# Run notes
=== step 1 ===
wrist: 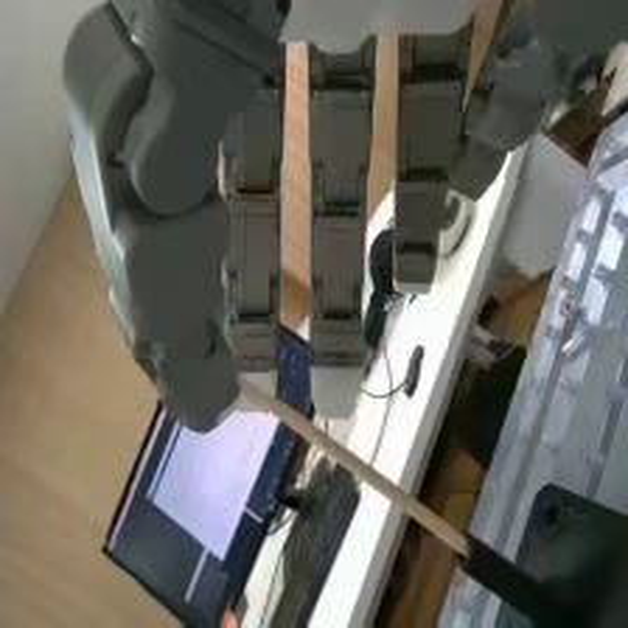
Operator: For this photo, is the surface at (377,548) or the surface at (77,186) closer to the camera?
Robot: the surface at (377,548)
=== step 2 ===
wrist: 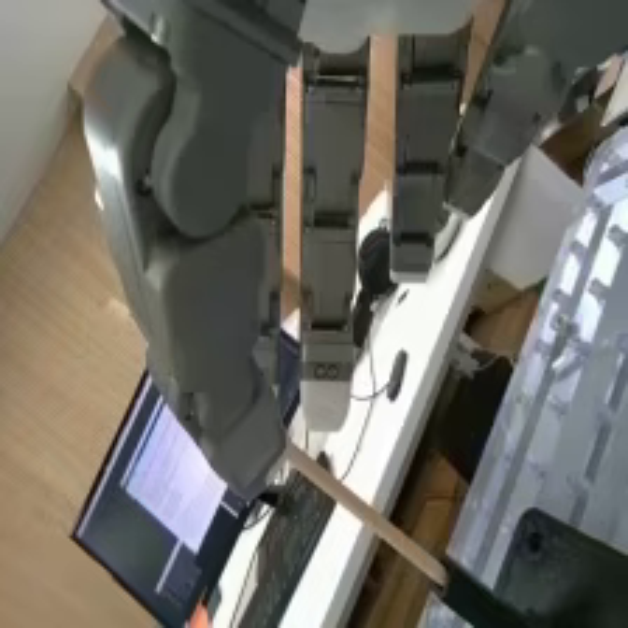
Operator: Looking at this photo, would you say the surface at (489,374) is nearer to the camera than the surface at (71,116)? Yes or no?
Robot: yes
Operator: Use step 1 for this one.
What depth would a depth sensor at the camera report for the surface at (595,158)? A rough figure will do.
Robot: approx. 25 centimetres
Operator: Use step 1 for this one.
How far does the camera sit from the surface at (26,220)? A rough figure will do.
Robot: approx. 224 centimetres
